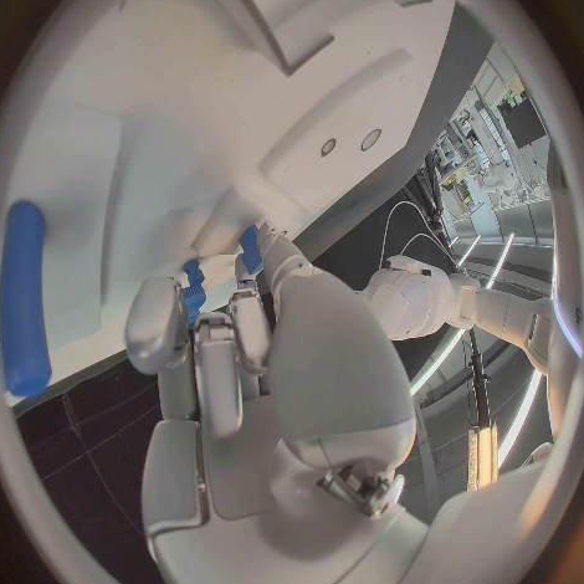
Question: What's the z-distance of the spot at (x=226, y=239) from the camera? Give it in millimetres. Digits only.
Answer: 119

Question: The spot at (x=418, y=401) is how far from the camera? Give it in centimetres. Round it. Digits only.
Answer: 191

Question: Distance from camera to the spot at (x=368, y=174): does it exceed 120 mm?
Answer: yes

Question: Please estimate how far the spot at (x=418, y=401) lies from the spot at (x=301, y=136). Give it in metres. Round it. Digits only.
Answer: 3.00

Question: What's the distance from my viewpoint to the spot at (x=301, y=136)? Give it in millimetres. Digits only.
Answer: 77

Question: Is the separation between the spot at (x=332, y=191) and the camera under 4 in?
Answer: no

